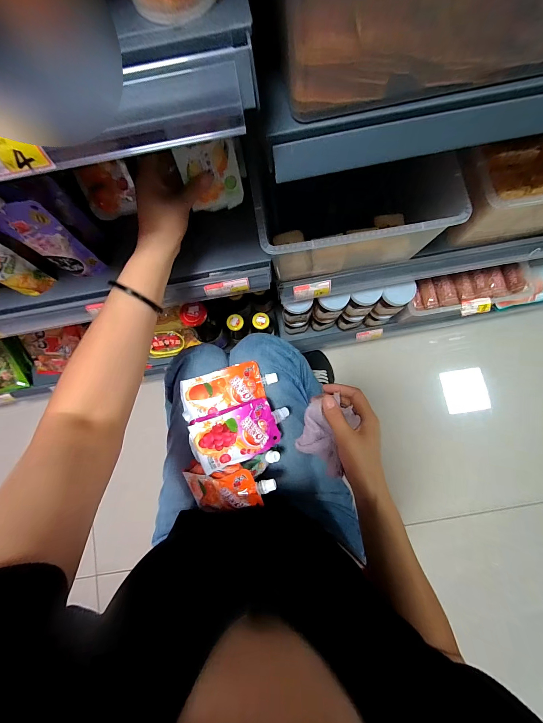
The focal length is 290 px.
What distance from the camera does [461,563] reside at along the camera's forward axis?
1.560 metres

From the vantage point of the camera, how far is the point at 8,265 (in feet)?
1.300

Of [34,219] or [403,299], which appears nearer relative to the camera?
[34,219]

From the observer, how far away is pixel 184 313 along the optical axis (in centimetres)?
60.5

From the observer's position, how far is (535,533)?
4.199 ft

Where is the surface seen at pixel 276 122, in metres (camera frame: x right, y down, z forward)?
(0.004, -0.208, 0.254)

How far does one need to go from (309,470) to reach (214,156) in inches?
19.29

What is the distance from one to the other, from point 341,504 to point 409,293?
450 mm

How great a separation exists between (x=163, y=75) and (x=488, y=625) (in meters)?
2.227

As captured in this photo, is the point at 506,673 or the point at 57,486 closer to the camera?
the point at 57,486

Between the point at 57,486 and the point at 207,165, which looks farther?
the point at 207,165

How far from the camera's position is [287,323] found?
0.738m

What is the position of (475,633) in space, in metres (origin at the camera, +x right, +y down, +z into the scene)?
(1.012, 1.355, 1.457)

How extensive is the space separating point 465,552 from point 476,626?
1.051 feet

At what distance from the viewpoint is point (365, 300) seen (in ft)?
2.107

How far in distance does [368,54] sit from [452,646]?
23.72 inches

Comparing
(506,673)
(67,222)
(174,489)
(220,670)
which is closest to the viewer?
(220,670)

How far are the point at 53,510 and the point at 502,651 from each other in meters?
2.077

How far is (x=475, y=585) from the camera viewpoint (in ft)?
4.921

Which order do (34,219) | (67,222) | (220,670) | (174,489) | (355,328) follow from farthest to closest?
(355,328)
(174,489)
(67,222)
(34,219)
(220,670)

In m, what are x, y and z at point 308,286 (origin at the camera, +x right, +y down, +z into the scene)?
(0.070, -0.143, 0.558)

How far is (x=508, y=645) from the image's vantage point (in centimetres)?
134.7

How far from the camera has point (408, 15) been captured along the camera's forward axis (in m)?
0.219
